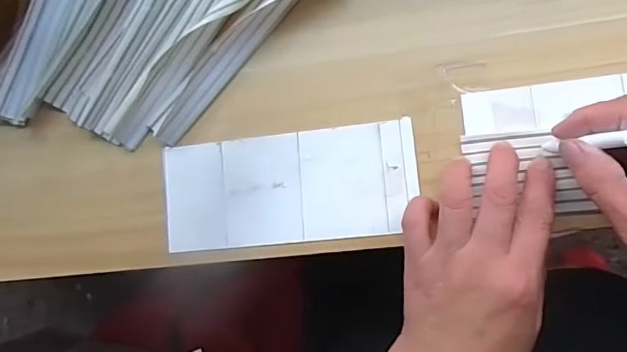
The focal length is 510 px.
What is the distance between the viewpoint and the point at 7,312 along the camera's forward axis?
1.361 metres

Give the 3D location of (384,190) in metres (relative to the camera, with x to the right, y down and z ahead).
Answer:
(0.048, 0.009, 0.344)

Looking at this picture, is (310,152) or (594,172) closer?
(594,172)

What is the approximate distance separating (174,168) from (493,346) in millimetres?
244

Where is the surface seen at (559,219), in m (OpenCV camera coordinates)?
(0.154, 0.026, 0.312)

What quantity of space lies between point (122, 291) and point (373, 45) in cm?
59.8

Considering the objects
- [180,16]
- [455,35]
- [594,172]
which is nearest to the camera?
[594,172]

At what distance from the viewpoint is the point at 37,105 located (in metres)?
0.400

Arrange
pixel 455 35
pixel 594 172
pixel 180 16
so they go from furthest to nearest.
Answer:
pixel 180 16 > pixel 455 35 > pixel 594 172

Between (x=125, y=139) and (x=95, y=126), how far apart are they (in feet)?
0.079

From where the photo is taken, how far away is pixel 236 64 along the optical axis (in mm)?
366

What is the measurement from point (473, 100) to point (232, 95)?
0.565 feet

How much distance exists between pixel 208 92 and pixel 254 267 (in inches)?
13.32

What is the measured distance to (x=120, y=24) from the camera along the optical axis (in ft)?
1.249

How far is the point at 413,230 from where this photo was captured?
307 millimetres

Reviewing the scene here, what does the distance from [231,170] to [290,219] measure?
0.185 ft

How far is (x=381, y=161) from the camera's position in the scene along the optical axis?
1.132 feet

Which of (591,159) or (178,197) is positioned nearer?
(591,159)

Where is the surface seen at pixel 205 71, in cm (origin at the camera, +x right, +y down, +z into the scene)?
(-7.8, -7.7, 36.7)

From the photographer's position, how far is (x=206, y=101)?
14.64 inches

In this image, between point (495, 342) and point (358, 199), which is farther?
point (358, 199)

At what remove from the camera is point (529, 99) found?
1.041ft

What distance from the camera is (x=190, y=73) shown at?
14.51 inches
